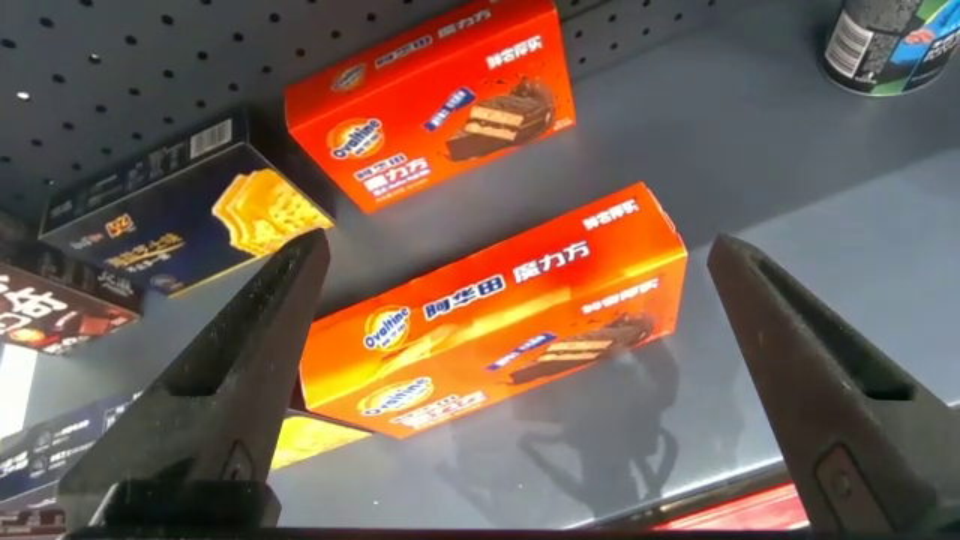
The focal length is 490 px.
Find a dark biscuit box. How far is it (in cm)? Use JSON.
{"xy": [204, 203], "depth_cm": 33.2}
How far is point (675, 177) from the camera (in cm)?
32.4
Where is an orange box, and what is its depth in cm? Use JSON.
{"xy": [455, 92], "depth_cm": 31.1}
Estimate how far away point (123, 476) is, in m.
0.064
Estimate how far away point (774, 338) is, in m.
0.098
